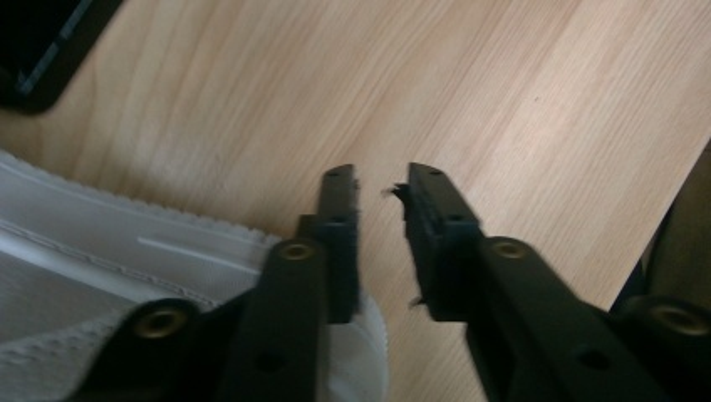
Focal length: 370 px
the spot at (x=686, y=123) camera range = 16.5 cm
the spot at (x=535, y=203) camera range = 16.0 cm
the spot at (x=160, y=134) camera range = 15.3 cm
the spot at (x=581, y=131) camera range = 16.1 cm
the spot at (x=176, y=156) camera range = 15.3 cm
